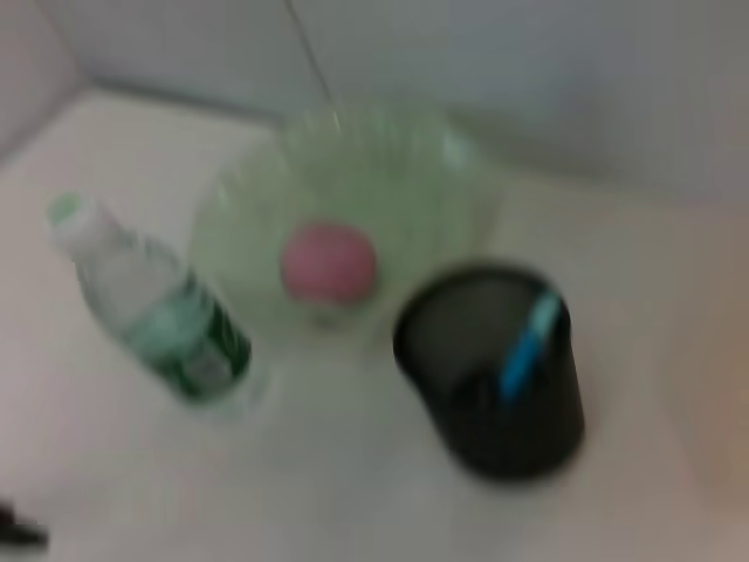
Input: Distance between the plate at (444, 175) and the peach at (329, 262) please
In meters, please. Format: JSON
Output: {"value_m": 0.112}
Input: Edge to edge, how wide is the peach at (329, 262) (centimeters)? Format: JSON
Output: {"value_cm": 6.3}
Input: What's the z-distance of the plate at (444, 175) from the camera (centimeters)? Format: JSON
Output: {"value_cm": 50.7}
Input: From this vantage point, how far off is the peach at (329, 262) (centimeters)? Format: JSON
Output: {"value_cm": 45.8}
